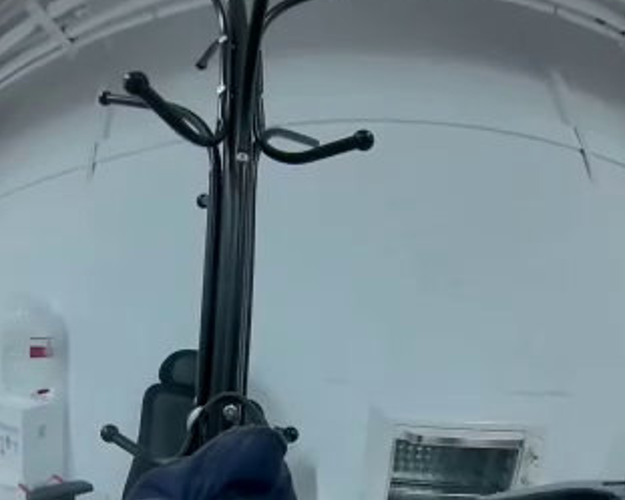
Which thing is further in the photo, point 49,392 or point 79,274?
point 79,274

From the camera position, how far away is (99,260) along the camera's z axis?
129.0cm

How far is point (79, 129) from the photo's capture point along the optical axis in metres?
1.60

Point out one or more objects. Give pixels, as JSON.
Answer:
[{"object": "cloth", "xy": [224, 466]}]

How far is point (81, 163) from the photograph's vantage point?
4.930 feet

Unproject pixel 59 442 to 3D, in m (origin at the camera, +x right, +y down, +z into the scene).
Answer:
(-1.186, 0.902, 0.911)

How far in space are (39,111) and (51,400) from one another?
215.7 centimetres

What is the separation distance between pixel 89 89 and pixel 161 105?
2.21 metres

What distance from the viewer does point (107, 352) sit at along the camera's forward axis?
1132 millimetres

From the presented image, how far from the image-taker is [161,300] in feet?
4.01

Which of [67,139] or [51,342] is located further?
[67,139]

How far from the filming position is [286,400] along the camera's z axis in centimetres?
109.6

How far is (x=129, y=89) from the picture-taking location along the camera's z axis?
0.23m

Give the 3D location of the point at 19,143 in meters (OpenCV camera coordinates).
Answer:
(-2.006, -1.000, 1.632)

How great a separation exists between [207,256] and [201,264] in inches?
41.30

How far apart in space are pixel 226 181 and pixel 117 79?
2097 mm

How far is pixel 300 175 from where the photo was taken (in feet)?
4.65

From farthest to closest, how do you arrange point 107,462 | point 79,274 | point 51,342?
point 79,274
point 51,342
point 107,462
